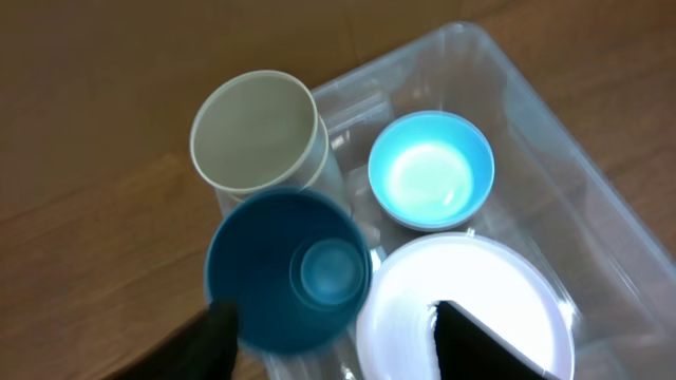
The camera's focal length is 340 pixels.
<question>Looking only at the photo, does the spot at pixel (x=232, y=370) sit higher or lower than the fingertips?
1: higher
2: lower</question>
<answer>2</answer>
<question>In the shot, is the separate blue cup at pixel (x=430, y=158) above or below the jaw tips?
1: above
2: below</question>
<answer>1</answer>
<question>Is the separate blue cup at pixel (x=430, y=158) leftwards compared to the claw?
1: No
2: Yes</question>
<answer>1</answer>
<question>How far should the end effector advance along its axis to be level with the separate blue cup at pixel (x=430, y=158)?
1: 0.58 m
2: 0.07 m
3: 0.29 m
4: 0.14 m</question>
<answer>3</answer>
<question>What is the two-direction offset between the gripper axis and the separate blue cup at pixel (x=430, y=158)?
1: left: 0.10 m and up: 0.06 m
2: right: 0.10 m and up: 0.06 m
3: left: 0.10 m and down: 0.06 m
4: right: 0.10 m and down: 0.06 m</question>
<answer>4</answer>
